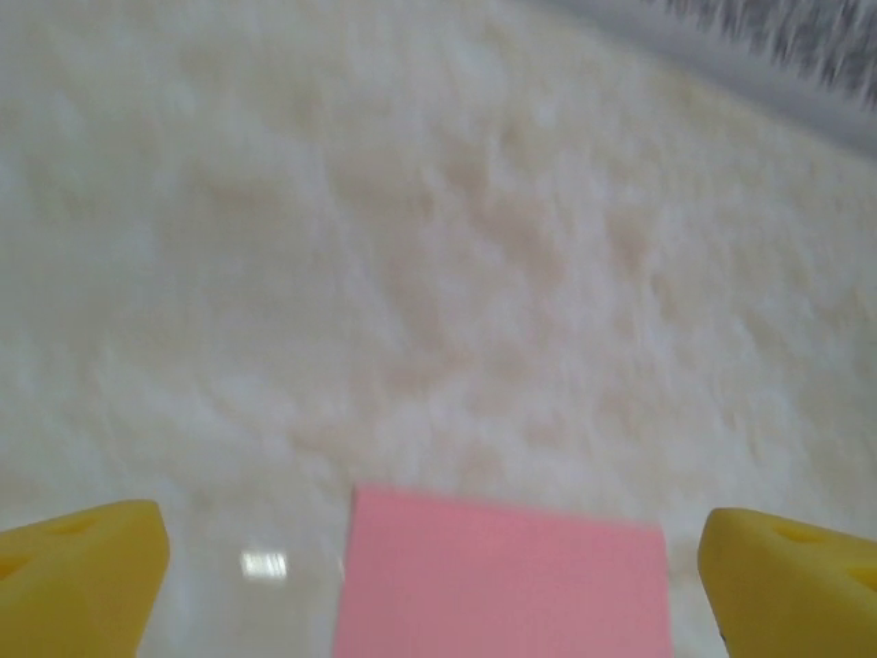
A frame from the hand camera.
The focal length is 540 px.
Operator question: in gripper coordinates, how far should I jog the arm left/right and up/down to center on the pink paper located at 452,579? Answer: Aligning the claw with the pink paper located at 452,579 in gripper coordinates takes 1 centimetre right and 16 centimetres down.
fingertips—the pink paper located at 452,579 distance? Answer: Around 20 centimetres to the pink paper located at 452,579.
